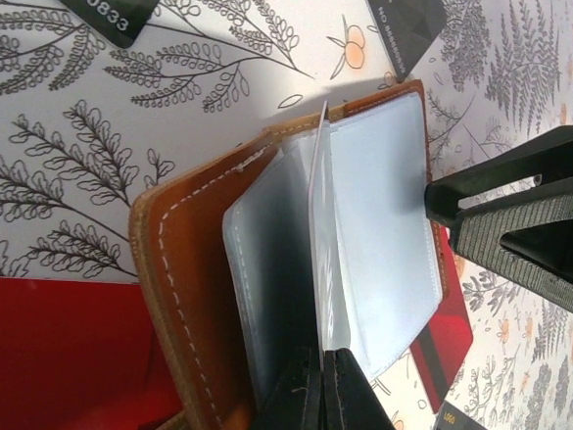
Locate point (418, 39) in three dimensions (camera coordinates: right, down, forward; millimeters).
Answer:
(56, -75, 177)

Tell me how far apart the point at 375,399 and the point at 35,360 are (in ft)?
0.22

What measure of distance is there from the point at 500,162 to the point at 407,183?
0.136ft

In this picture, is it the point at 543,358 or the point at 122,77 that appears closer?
the point at 122,77

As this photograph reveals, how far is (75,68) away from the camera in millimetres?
88

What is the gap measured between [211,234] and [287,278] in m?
0.02

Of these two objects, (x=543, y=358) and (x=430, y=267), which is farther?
(x=543, y=358)

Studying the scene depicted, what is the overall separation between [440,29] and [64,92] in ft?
0.54

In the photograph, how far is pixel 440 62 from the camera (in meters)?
0.19

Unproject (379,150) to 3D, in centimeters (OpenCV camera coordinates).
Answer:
(3.3, -2.3, 14.8)

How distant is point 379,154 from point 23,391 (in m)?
0.12

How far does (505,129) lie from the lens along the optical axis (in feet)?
0.83

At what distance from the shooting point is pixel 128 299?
0.10m

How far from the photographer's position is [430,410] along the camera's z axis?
20.9 cm

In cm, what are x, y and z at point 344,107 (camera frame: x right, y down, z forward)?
(1.9, -3.6, 14.0)

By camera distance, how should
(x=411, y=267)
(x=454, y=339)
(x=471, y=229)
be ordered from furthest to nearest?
(x=454, y=339), (x=411, y=267), (x=471, y=229)

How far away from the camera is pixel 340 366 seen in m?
0.08

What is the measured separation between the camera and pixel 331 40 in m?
0.14

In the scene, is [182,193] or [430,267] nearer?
[182,193]

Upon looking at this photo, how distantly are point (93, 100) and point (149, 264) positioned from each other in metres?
0.04

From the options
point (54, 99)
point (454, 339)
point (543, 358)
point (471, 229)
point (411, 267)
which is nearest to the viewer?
point (54, 99)

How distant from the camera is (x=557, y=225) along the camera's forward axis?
165 millimetres

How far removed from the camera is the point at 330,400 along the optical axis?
0.224 ft
